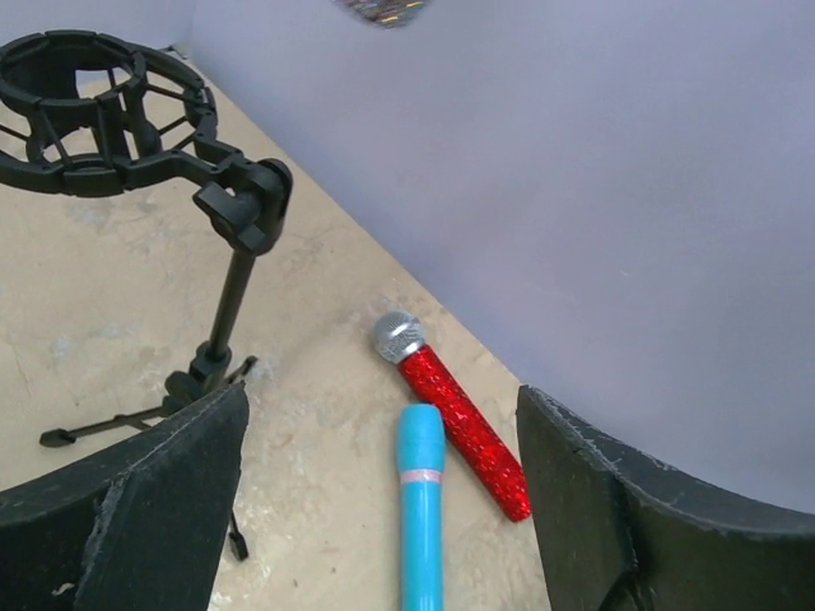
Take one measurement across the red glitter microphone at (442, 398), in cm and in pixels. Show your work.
Physical size ≈ 22.9 cm
Edge pixels: (384, 316), (526, 517)
Size in pixels = √((526 - 384)² + (517 - 316)²) = 246 px
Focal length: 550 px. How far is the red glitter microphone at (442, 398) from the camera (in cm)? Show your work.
Distance from the camera = focal length × physical size / size in pixels = 550 × 22.9 / 246 = 51.2 cm
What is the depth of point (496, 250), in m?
0.583
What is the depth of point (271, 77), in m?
0.644
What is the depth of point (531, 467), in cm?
13.0
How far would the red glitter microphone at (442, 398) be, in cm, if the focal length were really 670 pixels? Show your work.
Distance from the camera = focal length × physical size / size in pixels = 670 × 22.9 / 246 = 62.4 cm
